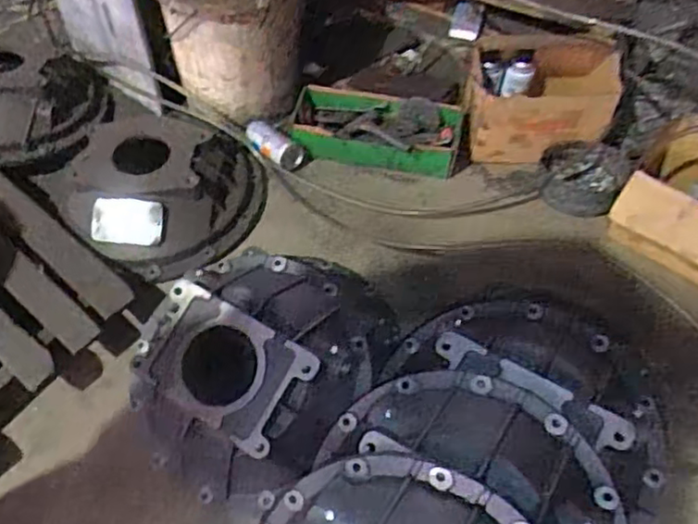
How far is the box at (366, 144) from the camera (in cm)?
144.2
